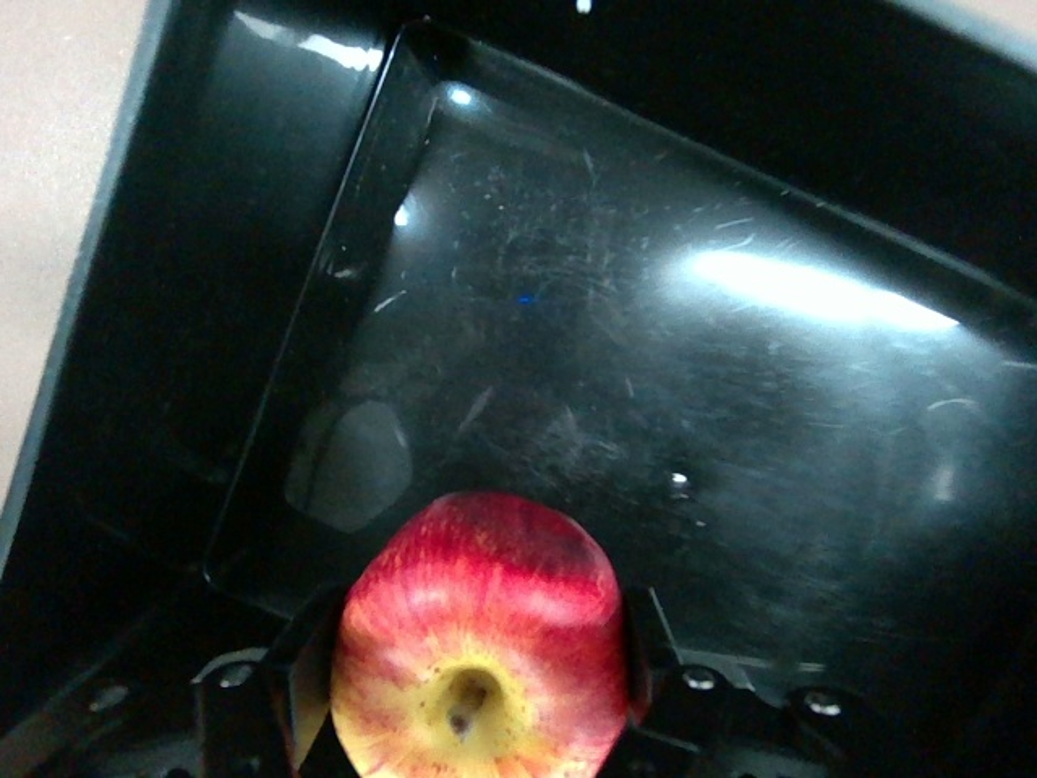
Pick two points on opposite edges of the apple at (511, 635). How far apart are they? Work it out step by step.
Physical span ≈ 6.2 cm
Endpoints: (337, 635), (624, 635)
Span in pixels = 624 - 337 = 287 px
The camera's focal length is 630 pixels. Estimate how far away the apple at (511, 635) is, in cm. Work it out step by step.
Distance from the camera = focal length × physical span / span in pixels = 630 × 6.2 / 287 = 13.6 cm
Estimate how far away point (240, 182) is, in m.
0.156
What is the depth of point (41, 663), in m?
0.163
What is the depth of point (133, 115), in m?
0.116
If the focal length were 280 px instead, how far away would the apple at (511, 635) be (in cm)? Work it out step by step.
Distance from the camera = focal length × physical span / span in pixels = 280 × 6.2 / 287 = 6.0 cm
